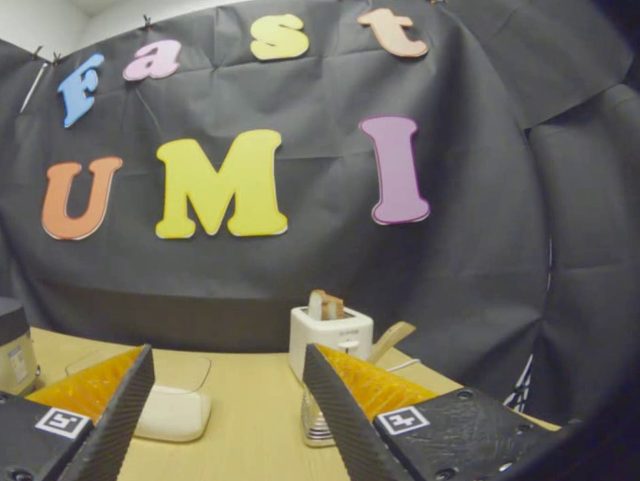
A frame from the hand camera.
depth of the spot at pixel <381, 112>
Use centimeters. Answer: 77.4 centimetres.
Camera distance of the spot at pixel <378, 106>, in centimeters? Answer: 78.1 centimetres.
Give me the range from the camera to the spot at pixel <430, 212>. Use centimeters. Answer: 75.8 centimetres.
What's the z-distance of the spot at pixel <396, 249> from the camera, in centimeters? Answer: 76.1 centimetres.
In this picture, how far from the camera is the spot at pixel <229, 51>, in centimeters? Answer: 83.2 centimetres.
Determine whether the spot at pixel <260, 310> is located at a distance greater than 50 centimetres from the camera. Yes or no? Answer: Yes.
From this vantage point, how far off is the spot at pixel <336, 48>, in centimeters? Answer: 83.3 centimetres.
